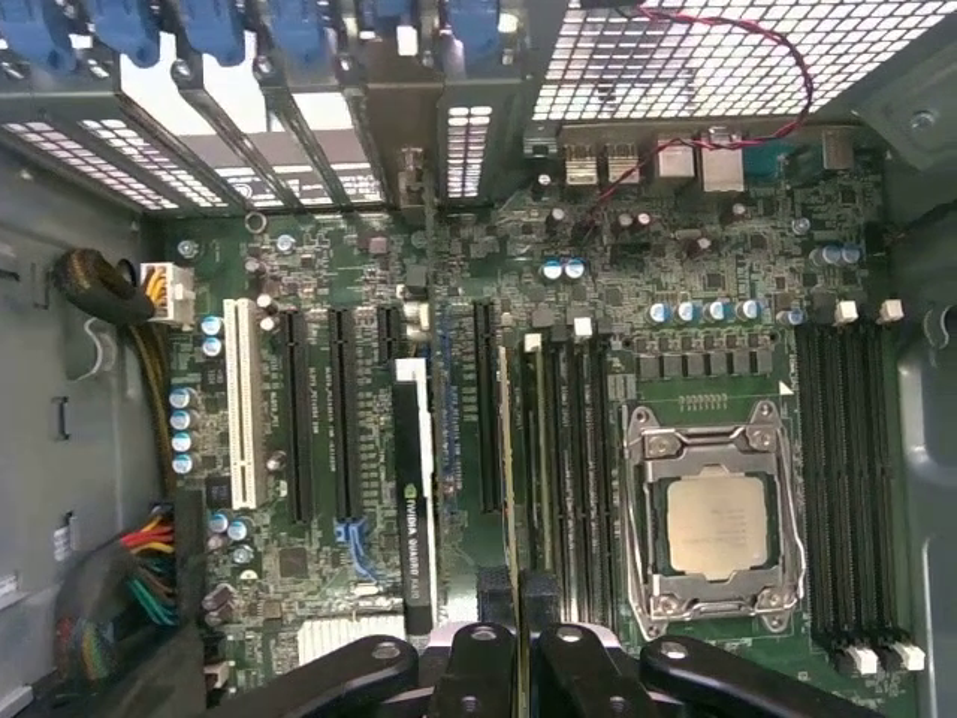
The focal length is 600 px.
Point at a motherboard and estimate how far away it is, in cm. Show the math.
Location: (613, 403)
Opposite edges: (181, 482), (886, 435)
Span in pixels = sqrt((886 - 181)^2 + (482 - 435)^2) = 707 px
Actual span: about 30.7 cm
Depth = focal length * actual span / span in pixels = 600 * 30.7 / 707 = 26.1 cm
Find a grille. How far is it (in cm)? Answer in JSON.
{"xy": [616, 68], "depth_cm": 18.5}
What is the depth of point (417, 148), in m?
0.19
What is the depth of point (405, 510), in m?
0.19
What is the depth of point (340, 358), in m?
0.25
